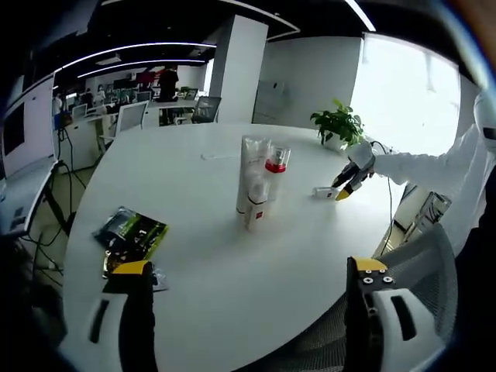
In top-left-origin pixel coordinates, is the y of the green packet at x=129, y=236 minus the y of the potted plant positive or negative?
Answer: positive
Would cropping away the right half of this picture keep the potted plant in view?
Answer: no
If this photo were rotated 180 degrees, which side of the small white bottle at x=259, y=190 would the potted plant be on: right or left?
Answer: left
An instruction says 'move ___ from the green packet at x=129, y=236 to reach the small white bottle at x=259, y=190' in the camera's view. Which word would make it wrong, right or left?
Answer: left
To centre the green packet at x=129, y=236, which direction would be productive to pan, left or right?
Answer: left
